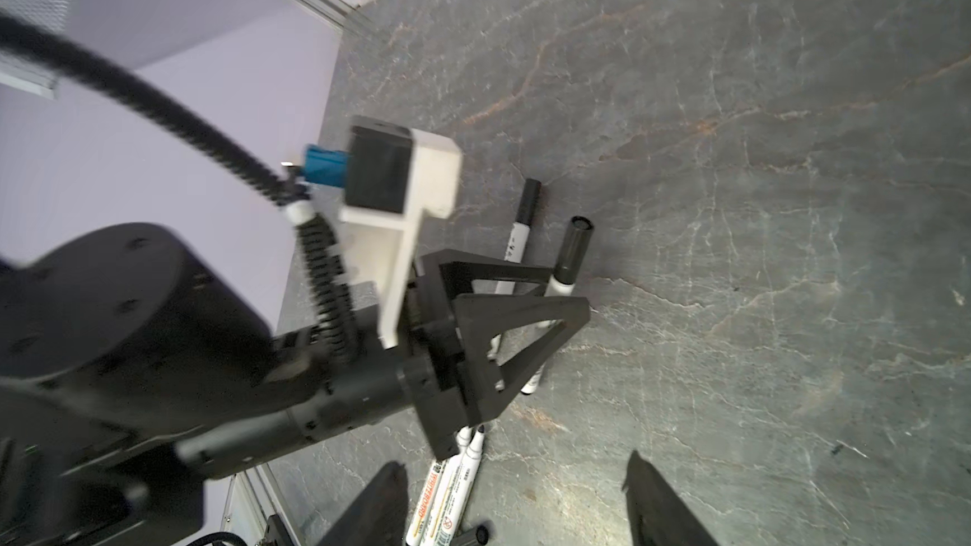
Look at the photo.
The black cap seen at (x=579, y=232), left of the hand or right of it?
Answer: I'd say right.
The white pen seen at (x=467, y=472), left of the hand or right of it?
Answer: I'd say left.
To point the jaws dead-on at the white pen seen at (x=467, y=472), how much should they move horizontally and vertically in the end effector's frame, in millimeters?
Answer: Move the gripper 36 millimeters to the left and 179 millimeters down.
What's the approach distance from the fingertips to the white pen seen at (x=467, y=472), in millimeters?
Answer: Around 135 millimeters to go.
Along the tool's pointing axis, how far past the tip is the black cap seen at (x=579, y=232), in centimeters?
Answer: It's 11.1 centimeters.
